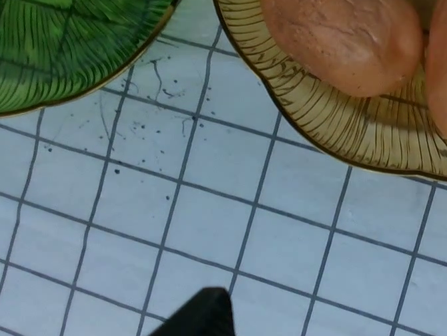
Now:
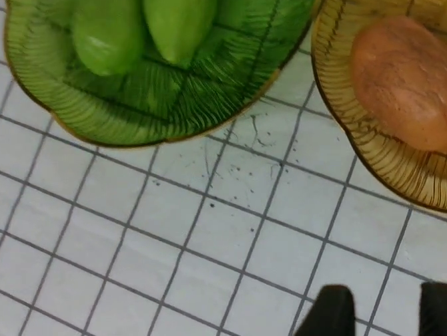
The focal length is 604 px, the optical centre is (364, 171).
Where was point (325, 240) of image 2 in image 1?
[254, 204]
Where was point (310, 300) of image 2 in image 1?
[242, 274]
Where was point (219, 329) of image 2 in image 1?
[143, 313]
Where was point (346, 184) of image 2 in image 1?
[274, 136]
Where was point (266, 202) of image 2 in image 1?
[181, 164]
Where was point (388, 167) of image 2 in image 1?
[318, 118]
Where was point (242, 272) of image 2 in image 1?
[161, 247]
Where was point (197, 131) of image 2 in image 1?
[84, 87]
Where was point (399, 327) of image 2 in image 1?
[346, 297]
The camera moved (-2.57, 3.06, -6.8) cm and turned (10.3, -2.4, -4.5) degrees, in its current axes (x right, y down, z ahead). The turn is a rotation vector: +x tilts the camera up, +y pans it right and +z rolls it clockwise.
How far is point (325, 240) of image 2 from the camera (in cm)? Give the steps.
Same point in image 1: (254, 204)
Lens distortion: small
Corrected for the turn = (254, 204) rotated by (-10.3, 2.4, 4.5) degrees = (271, 306)
Disparity in y = 306 - 240 = 66 px
Pixels from centre = 306 - 171 = 135 px
Depth = (focal length * move down - pixels from centre * move ahead) / disparity = (604 * 3.06 - 135 * (-6.8)) / 66 = (1848.24 - (-918)) / 66 = 2766.24 / 66 = 41.9 cm
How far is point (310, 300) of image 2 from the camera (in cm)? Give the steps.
Same point in image 1: (242, 274)
Lens distortion: small
Corrected for the turn = (242, 274) rotated by (-10.3, 2.4, 4.5) degrees = (251, 380)
Disparity in y = 380 - 300 = 80 px
Pixels from centre = 380 - 171 = 209 px
Depth = (focal length * move down - pixels from centre * move ahead) / disparity = (604 * 3.06 - 209 * (-6.8)) / 80 = (1848.24 - (-1421.2)) / 80 = 3269.44 / 80 = 40.9 cm
